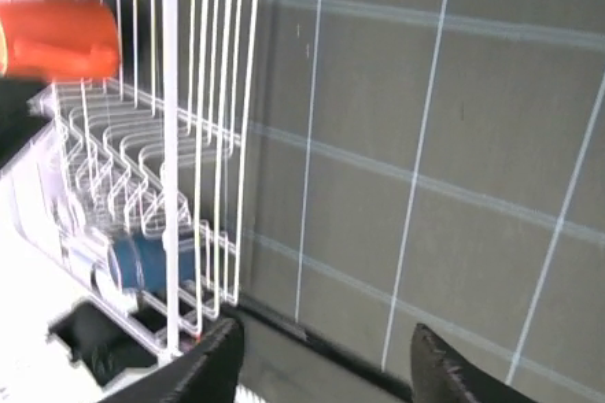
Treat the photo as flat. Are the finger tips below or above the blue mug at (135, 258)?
Below.

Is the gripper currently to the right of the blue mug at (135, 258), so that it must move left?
Yes.

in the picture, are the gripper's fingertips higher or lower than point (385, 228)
Lower.

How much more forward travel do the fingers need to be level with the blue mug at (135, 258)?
25.7 centimetres.

